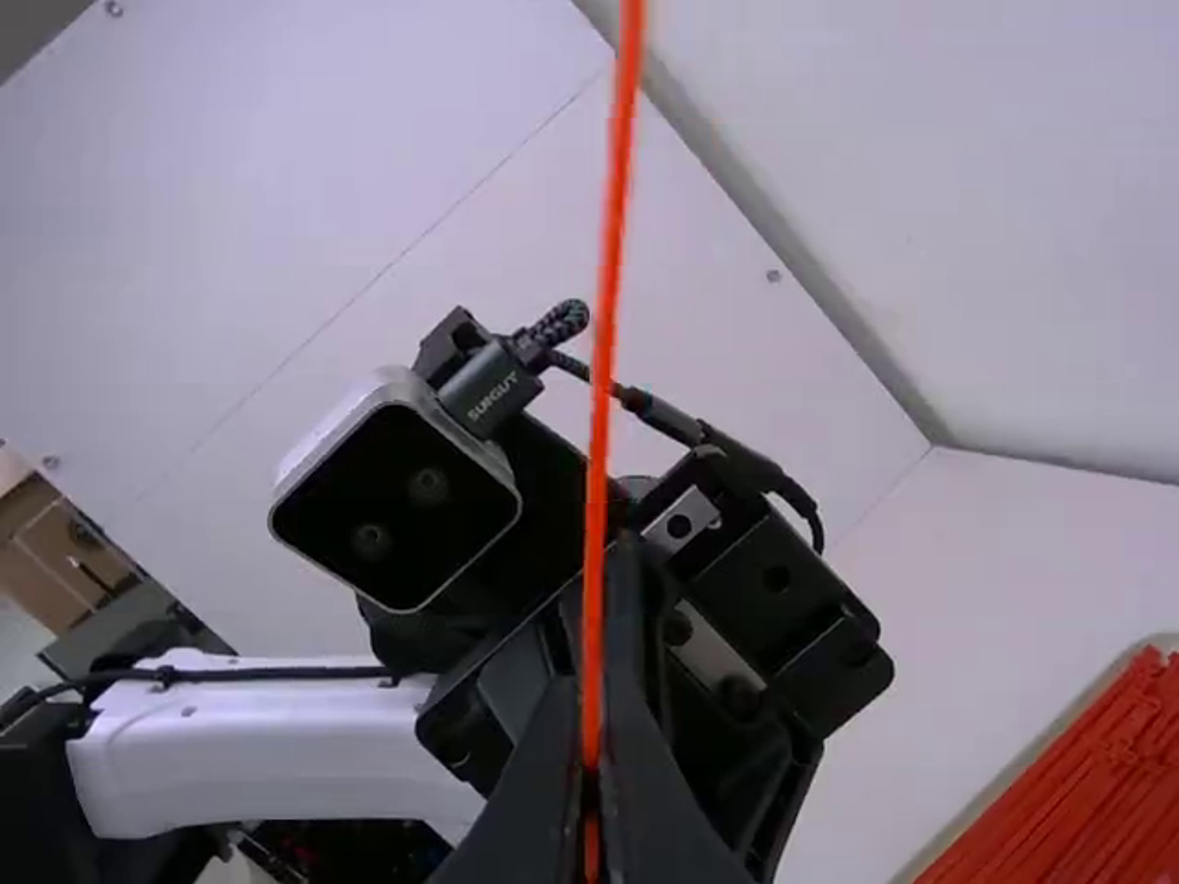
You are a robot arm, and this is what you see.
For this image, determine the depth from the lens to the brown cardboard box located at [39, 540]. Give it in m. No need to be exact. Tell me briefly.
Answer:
Somewhere near 2.44 meters.
